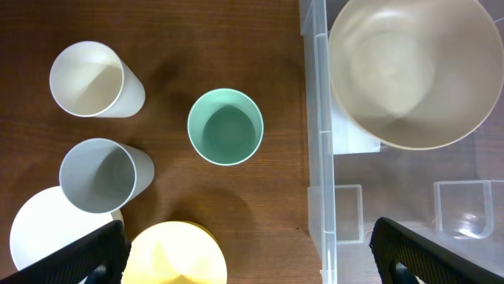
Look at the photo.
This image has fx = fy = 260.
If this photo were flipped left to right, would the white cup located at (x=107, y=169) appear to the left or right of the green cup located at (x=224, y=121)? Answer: right
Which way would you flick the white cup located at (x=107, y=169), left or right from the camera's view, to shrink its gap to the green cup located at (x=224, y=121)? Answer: right
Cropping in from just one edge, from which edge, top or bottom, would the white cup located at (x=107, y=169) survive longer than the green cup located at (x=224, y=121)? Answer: top
